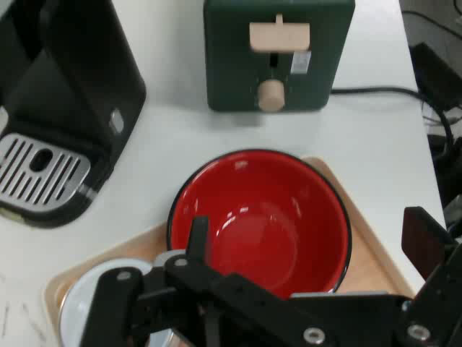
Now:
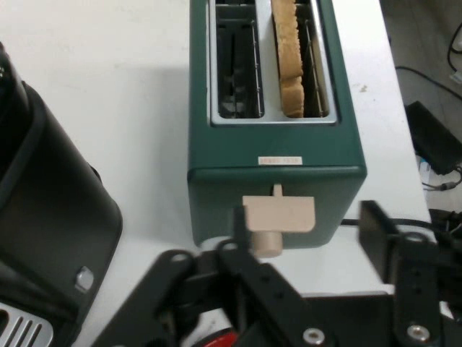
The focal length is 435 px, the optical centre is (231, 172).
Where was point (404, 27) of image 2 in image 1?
out of view
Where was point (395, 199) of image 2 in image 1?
[387, 74]
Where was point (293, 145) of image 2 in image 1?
out of view
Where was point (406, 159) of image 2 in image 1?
[398, 42]
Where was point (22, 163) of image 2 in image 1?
out of view
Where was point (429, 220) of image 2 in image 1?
[416, 90]
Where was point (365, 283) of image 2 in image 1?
[357, 139]
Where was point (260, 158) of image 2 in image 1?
out of view
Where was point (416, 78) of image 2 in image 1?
[423, 22]
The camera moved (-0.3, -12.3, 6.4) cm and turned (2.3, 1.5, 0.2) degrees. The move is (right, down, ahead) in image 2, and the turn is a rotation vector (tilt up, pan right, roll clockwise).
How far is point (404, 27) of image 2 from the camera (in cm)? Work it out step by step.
Match in image 1: out of view, so can't triangulate
Depth ≈ 137.7 cm
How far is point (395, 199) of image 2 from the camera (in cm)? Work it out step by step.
Match in image 1: (387, 74)
Lens distortion: small
Without the rotation = (387, 74) rotated by (-2.3, -1.5, -0.2) degrees = (373, 92)
Disparity in y = 92 - 199 = -107 px
Pixels from centre = 92 - 172 = -80 px
Depth = (focal length · move down - pixels from centre · move ahead) / disparity = (435 · (-12.3) - (-80) · 6.4) / (-107) = (-5350.5 - (-512)) / (-107) = -4838.5 / (-107) = 45.2 cm
